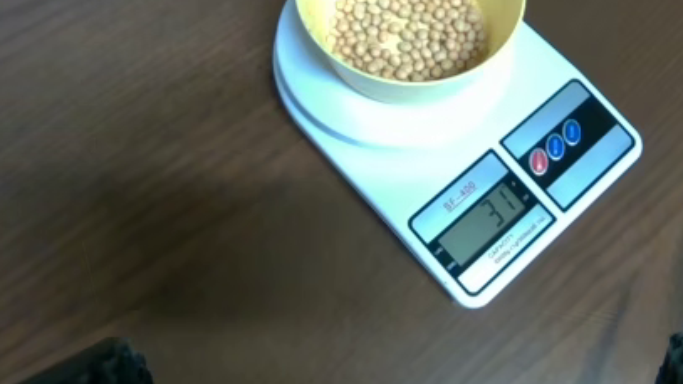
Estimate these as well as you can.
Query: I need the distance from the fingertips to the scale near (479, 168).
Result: 223 mm
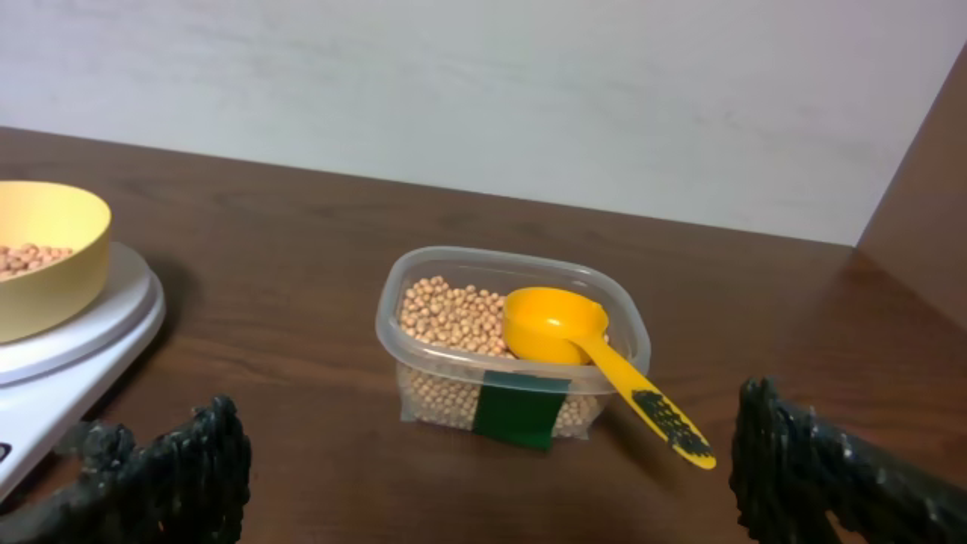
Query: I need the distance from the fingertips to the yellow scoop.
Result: 221 mm
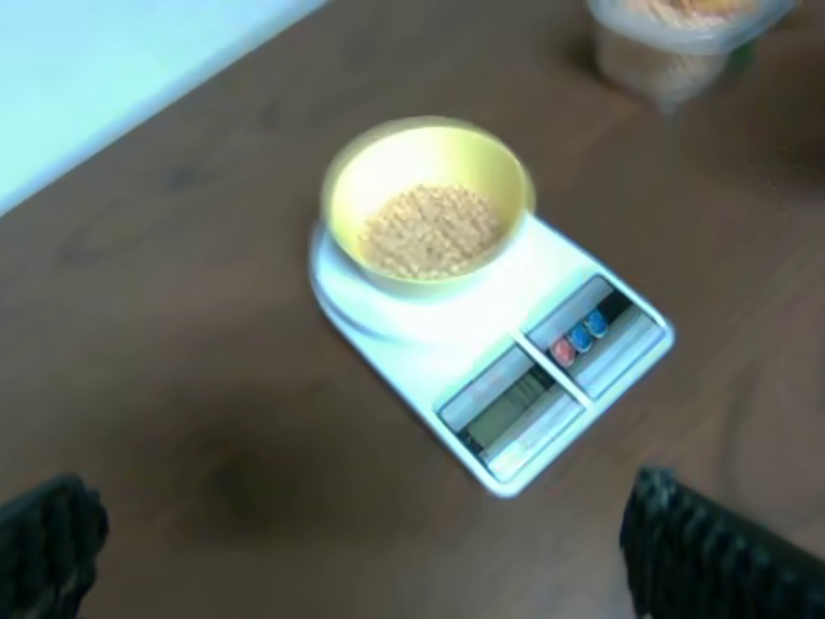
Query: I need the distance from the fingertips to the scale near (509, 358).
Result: 253 mm
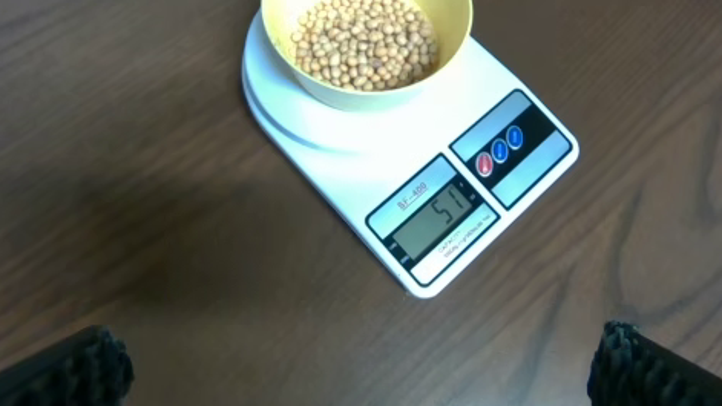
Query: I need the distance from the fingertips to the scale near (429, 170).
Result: 223 mm
